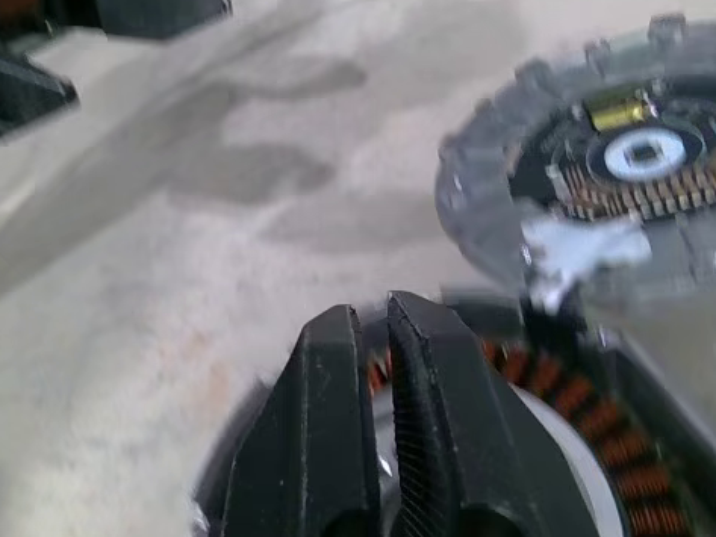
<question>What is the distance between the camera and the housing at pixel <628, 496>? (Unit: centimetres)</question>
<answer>9.4</answer>
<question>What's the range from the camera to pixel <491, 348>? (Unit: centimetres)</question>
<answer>11.2</answer>
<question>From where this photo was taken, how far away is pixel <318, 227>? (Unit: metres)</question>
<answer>0.177</answer>
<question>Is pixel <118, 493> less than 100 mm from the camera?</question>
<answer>No</answer>
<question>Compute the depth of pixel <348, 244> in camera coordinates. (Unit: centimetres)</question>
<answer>16.8</answer>
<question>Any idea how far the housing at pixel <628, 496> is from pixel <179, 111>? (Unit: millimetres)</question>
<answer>223</answer>
